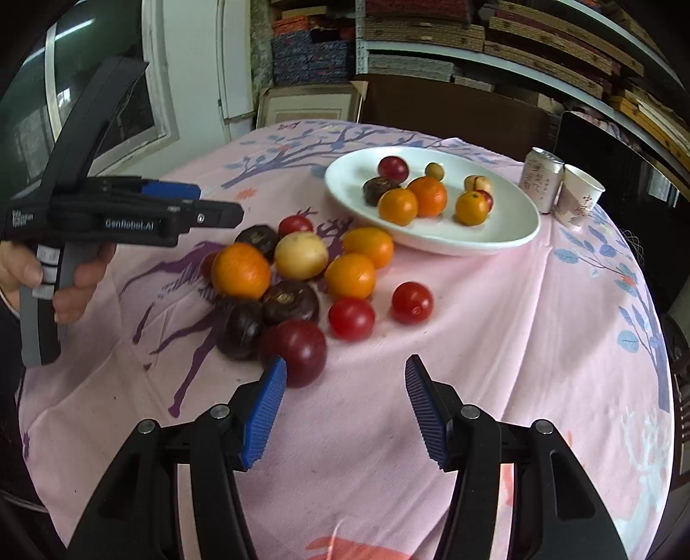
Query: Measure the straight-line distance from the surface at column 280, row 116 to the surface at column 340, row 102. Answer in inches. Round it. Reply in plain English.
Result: Taking depth into account, the surface at column 280, row 116 and the surface at column 340, row 102 are 15 inches apart.
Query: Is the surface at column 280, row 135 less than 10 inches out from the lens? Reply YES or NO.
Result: NO
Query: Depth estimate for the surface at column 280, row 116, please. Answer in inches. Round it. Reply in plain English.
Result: From the look of it, the surface at column 280, row 116 is 46 inches from the camera.
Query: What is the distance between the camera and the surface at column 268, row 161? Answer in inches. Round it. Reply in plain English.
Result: Along the camera's viewing axis, the surface at column 268, row 161 is 16 inches out.
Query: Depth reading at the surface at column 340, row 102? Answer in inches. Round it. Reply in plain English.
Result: In this image, the depth of the surface at column 340, row 102 is roughly 40 inches.
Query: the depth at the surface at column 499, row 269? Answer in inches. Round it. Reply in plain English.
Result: The range from the camera to the surface at column 499, row 269 is 9 inches.
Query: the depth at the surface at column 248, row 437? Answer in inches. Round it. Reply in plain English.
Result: From where the picture was taken, the surface at column 248, row 437 is about 3 inches away.
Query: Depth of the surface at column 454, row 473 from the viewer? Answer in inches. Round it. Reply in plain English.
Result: The depth of the surface at column 454, row 473 is 4 inches.
